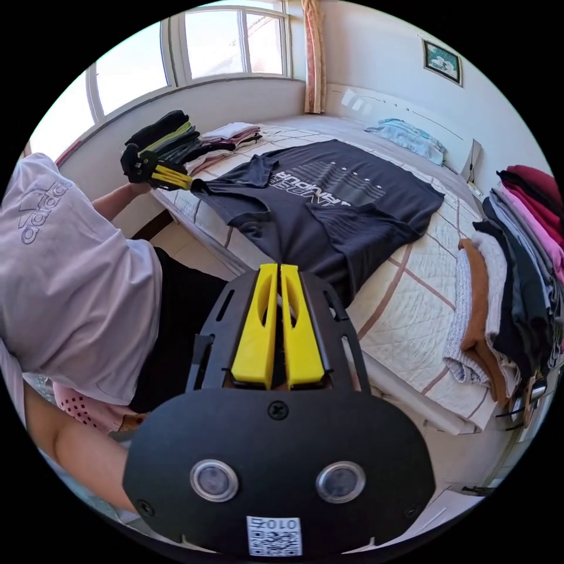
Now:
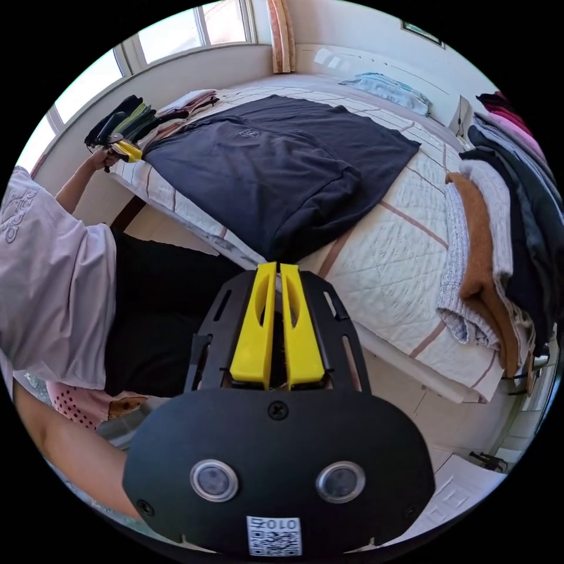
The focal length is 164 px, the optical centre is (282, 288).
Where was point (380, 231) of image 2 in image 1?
[409, 299]
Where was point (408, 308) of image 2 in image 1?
[423, 357]
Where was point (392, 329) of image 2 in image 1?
[411, 372]
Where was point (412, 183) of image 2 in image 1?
[432, 252]
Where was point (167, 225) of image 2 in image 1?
[193, 246]
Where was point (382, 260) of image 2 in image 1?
[410, 322]
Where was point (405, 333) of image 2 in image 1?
[420, 376]
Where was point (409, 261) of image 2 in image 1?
[427, 322]
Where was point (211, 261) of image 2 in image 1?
hidden
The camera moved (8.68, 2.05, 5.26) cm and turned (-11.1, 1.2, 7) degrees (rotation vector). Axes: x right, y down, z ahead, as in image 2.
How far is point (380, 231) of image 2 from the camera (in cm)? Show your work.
Same point in image 1: (409, 299)
Lens distortion: too large to triangulate
Depth ≈ 18.5 cm
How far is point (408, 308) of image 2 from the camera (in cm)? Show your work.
Same point in image 1: (423, 357)
Lens distortion: too large to triangulate
Depth ≈ 16.8 cm
